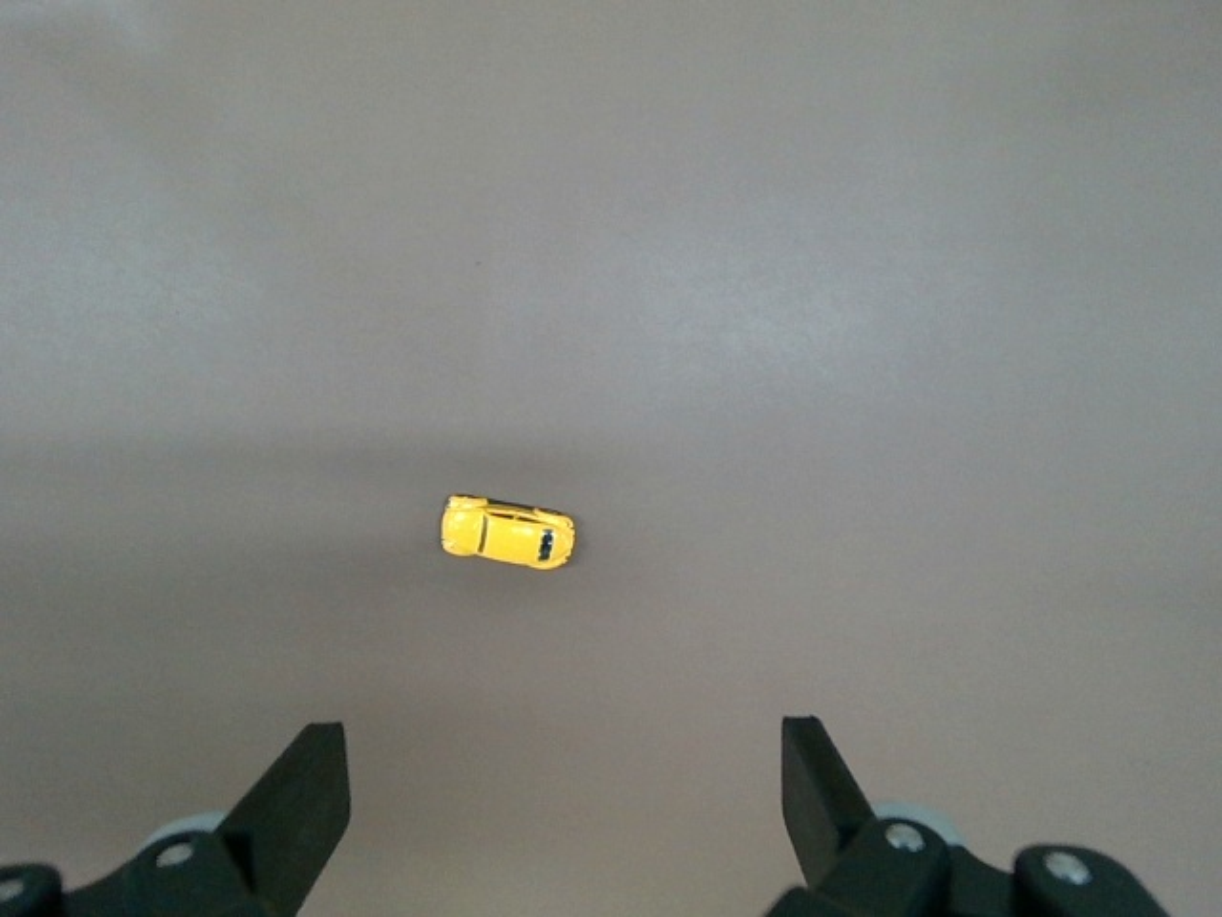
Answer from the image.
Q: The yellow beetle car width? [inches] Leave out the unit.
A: 1.9
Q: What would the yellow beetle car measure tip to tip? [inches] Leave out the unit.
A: 4.1
